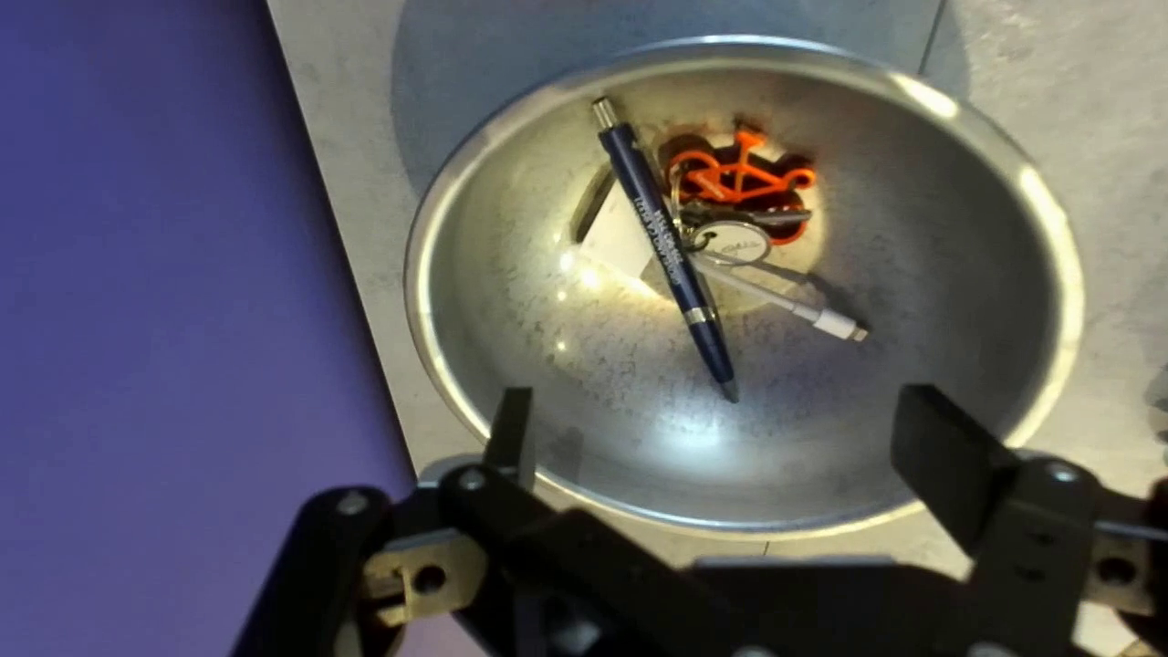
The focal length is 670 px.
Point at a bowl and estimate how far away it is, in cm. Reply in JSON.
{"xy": [934, 254], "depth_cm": 22.3}
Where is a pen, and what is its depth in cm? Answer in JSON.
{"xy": [618, 140], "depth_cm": 21.6}
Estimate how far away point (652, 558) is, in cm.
8.8
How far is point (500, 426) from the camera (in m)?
0.135
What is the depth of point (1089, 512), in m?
0.101
